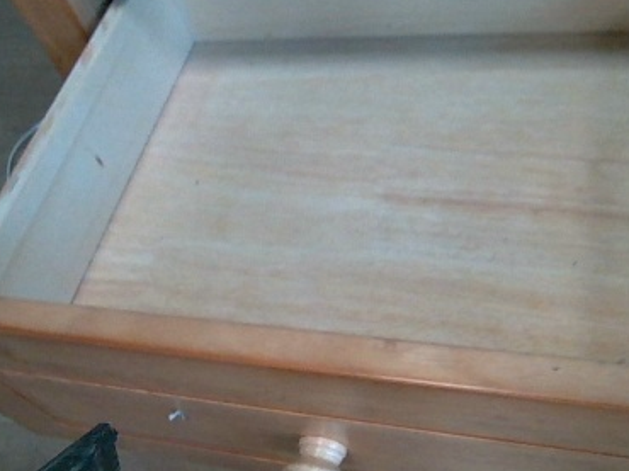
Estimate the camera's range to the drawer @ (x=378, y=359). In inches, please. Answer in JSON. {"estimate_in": 7.8}
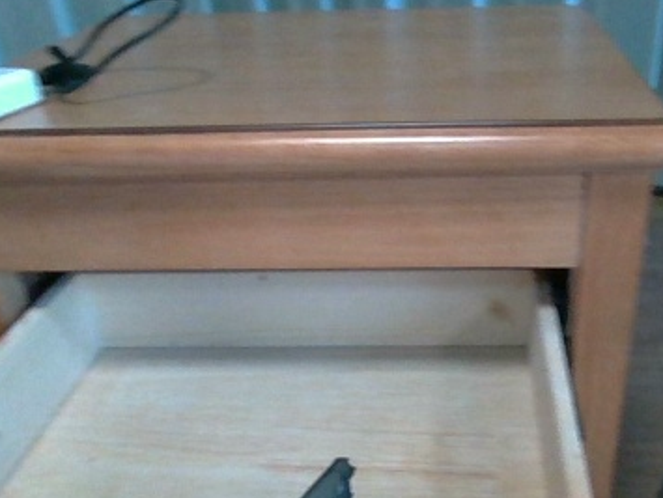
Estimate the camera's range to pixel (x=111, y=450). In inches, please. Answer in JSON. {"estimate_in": 19.4}
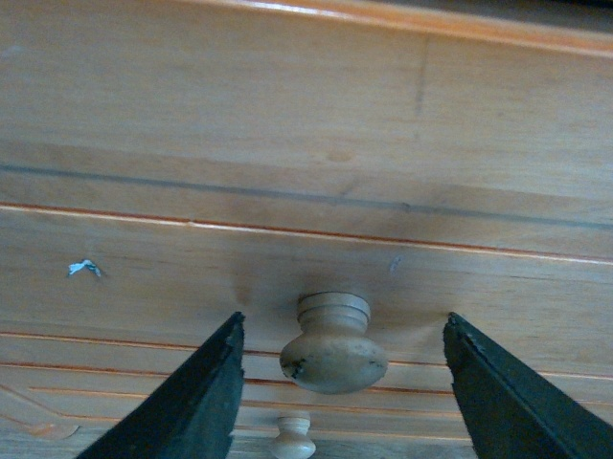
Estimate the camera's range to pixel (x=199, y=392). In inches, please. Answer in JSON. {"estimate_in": 2.7}
